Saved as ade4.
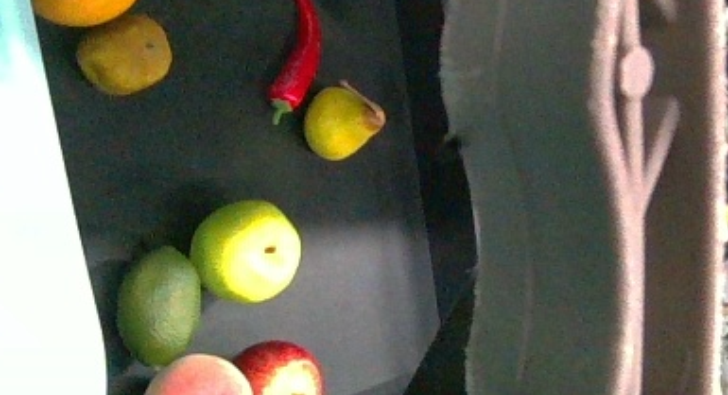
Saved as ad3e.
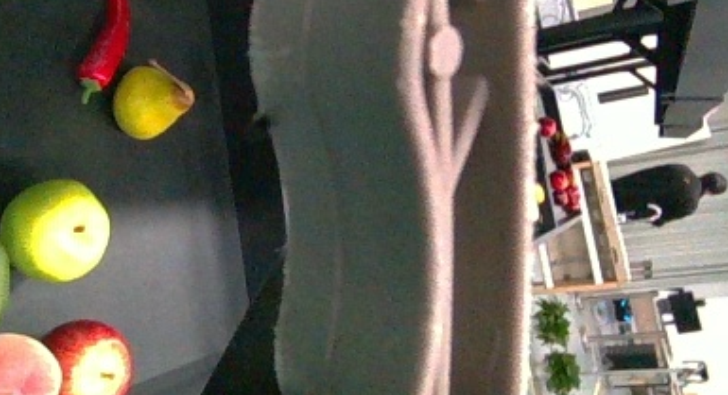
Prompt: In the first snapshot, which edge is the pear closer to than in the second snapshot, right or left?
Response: right

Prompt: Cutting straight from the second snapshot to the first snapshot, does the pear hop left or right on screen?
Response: right

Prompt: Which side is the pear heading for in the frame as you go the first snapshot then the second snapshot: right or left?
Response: left

